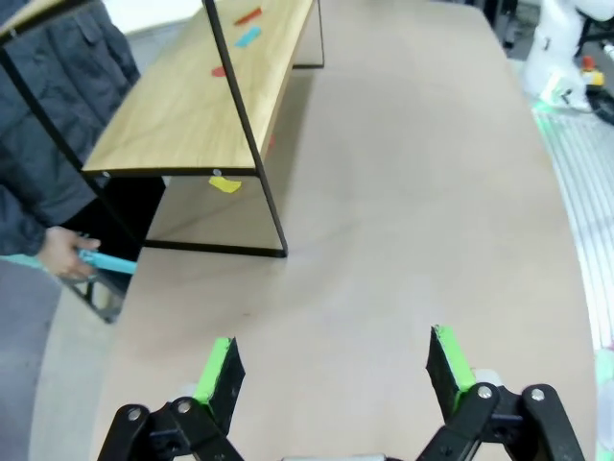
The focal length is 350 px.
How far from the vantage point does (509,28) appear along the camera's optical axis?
6.987ft

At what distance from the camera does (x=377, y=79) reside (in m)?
0.579

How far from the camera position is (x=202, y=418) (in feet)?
0.290

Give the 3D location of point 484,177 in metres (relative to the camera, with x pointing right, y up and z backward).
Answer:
(0.250, 0.084, -0.453)

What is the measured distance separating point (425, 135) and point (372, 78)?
16.8 centimetres

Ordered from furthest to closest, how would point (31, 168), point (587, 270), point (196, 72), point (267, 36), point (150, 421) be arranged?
point (587, 270) → point (31, 168) → point (267, 36) → point (196, 72) → point (150, 421)

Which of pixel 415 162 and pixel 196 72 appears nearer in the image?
pixel 196 72

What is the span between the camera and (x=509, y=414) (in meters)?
0.082

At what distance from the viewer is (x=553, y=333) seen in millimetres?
334

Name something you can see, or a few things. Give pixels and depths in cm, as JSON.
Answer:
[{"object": "shelf", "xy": [191, 107], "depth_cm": 33.3}]

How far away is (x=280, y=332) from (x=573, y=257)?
0.396 metres

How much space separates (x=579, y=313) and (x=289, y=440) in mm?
381

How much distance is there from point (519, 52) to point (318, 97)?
2.596 m

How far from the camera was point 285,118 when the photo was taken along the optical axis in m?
0.546

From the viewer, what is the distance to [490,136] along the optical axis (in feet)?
1.609

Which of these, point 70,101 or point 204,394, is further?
point 70,101

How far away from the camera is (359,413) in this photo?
1.053 feet

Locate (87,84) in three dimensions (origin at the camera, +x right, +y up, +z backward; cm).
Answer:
(-37.8, 25.7, -46.9)
